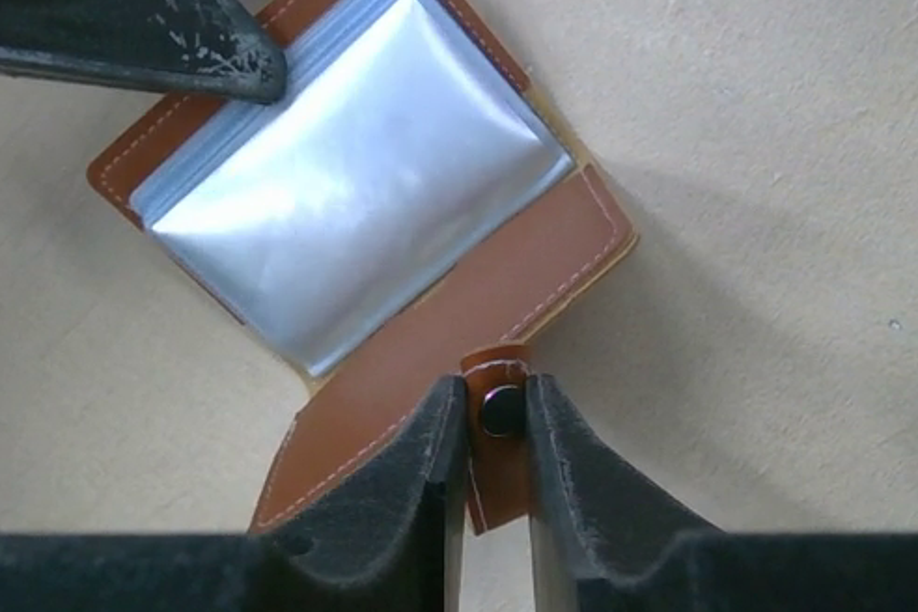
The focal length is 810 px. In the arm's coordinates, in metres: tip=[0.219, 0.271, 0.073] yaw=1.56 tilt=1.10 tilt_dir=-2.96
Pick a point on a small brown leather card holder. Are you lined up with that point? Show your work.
Small brown leather card holder: at (562, 239)
Spot straight below the gripper: (584, 406)
Error right in the image ~ 0.004 m
Error up in the image ~ 0.036 m
Image right, in the arm's axes = (cos(yaw), sin(yaw)) = (cos(1.56), sin(1.56)) = (0.011, 1.000)
Image up, in the arm's axes = (-sin(yaw), cos(yaw)) = (-1.000, 0.011)
Move = error right * image right + error up * image up = 0.004 * (0.011, 1.000) + 0.036 * (-1.000, 0.011) = (-0.036, 0.004) m
Goal = tip + move = (0.219, 0.271) + (-0.036, 0.004) = (0.183, 0.275) m
Length of the move = sqrt((-0.036)**2 + 0.004**2) = 0.036 m
Lined up (within 0.02 m)? 0.036 >= 0.02, so no
